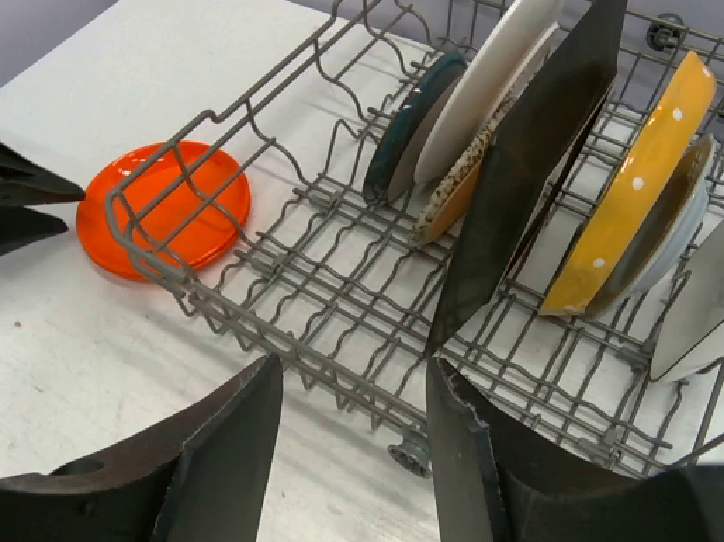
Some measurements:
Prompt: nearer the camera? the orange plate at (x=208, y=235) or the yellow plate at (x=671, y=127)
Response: yellow plate

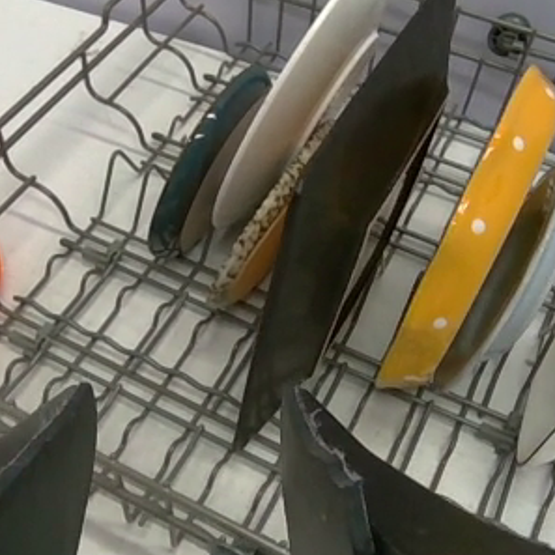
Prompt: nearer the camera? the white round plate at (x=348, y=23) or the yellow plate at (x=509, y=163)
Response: yellow plate

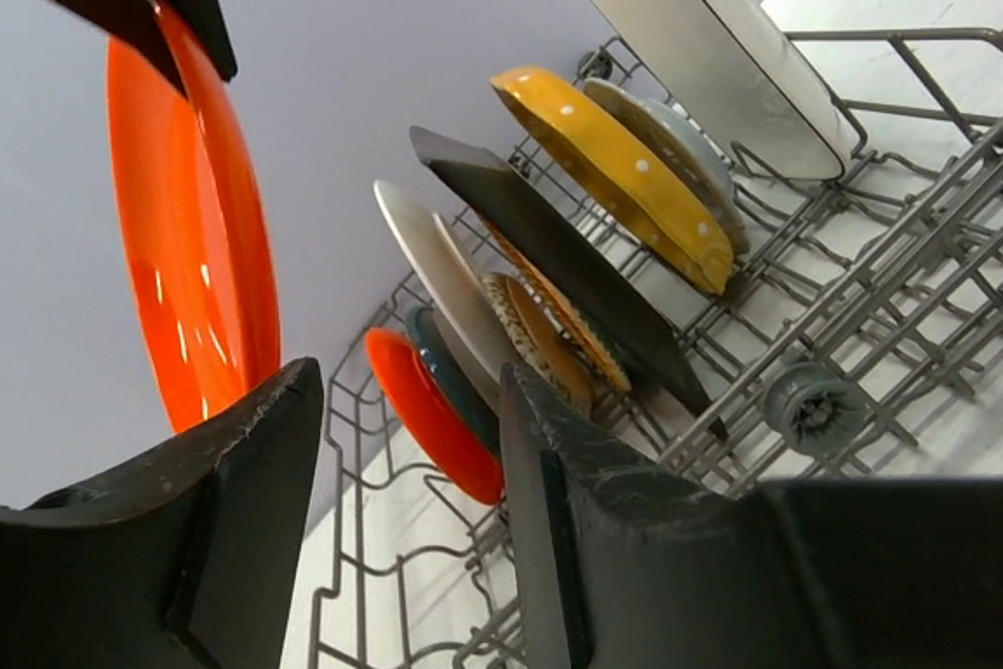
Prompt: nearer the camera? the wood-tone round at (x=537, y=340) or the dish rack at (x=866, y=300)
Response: dish rack

